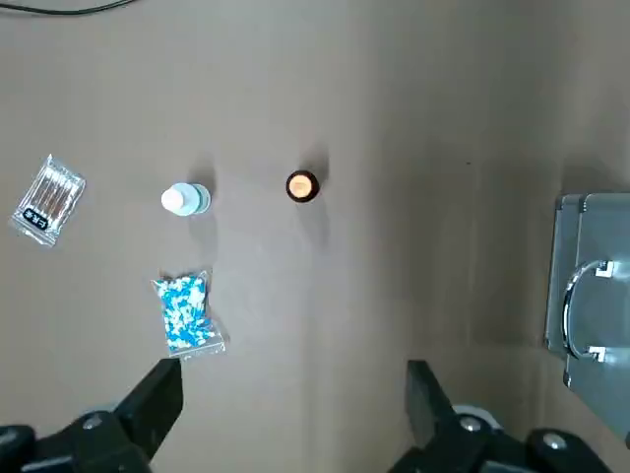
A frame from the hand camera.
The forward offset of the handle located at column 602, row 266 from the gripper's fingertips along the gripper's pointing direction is 27 cm.
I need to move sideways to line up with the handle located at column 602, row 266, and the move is 32 cm to the right.
